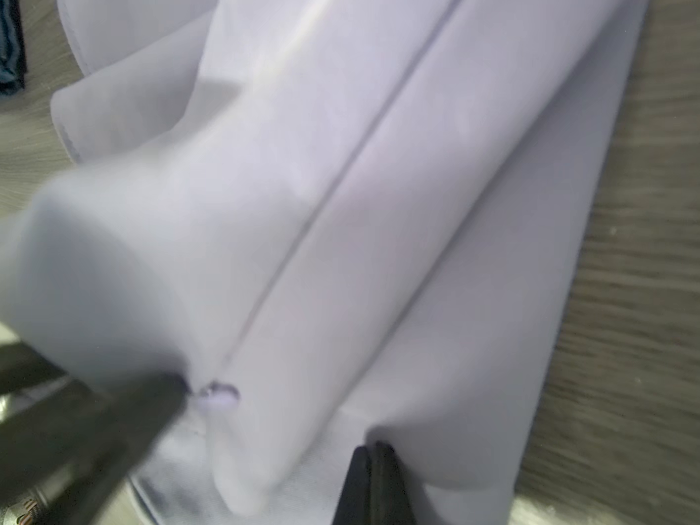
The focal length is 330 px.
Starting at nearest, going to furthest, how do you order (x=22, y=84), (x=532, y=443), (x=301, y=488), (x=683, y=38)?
(x=683, y=38)
(x=532, y=443)
(x=301, y=488)
(x=22, y=84)

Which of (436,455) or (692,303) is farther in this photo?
(436,455)

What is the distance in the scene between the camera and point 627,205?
64 millimetres

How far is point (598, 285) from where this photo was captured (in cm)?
6.9

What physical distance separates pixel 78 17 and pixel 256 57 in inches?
5.72

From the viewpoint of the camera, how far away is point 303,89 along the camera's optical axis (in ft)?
0.220

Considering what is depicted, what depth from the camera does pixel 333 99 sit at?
65mm

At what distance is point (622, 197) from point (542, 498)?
2.90 inches

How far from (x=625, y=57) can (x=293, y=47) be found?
0.209ft

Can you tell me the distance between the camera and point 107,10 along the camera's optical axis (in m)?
0.147

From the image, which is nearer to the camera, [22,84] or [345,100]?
[345,100]

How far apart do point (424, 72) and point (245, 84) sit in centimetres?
3.8

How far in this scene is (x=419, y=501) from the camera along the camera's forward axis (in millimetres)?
91

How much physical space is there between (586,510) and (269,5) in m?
0.130

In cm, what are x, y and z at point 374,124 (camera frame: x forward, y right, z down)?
(6.4, 0.5, -2.4)

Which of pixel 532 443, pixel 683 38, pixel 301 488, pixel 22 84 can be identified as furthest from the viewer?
pixel 22 84

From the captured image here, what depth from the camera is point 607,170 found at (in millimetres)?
64

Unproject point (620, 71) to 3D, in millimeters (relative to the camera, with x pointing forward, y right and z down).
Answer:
(60, 52, -34)

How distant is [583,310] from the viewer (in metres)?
0.071

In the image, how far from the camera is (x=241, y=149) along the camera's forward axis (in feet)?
0.241

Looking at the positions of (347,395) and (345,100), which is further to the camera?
(347,395)

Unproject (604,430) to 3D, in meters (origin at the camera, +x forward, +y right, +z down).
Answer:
(0.072, 0.060, 0.037)
